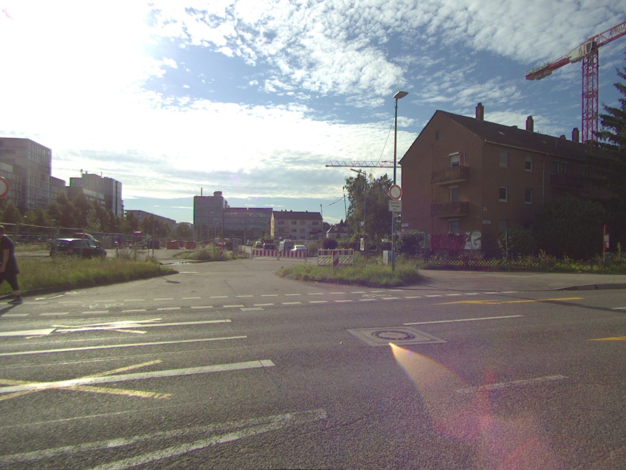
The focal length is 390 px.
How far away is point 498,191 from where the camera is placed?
116 ft

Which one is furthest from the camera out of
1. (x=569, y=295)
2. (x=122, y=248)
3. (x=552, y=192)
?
(x=552, y=192)

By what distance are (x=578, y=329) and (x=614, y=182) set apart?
105ft

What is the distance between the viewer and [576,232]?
29.1 m

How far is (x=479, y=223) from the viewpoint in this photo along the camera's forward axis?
31676 mm

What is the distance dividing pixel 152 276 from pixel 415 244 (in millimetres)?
21914

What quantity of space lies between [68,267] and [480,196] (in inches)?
1146

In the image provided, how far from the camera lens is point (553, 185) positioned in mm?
36674

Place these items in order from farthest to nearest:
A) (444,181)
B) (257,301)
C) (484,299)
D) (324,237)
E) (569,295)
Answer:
(324,237) > (444,181) > (569,295) > (484,299) > (257,301)

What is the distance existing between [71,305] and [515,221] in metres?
34.5

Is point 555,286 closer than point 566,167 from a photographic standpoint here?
Yes

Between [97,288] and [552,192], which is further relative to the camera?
[552,192]

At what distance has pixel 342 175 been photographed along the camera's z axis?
62363mm

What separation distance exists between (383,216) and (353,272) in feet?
145

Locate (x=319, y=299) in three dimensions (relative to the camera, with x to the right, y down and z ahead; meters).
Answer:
(0.15, 1.62, 10.17)

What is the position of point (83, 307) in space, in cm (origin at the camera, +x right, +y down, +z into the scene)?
(-504, 153, 824)

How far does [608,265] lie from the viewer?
2090cm

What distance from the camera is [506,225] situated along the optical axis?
109ft

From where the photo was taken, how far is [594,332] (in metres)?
6.75

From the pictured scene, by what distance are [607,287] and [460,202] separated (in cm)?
1977

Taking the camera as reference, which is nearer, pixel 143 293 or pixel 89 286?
pixel 143 293

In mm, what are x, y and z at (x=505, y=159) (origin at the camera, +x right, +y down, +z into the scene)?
(16297, -6172, 33447)

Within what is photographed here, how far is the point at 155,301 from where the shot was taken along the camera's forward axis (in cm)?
948
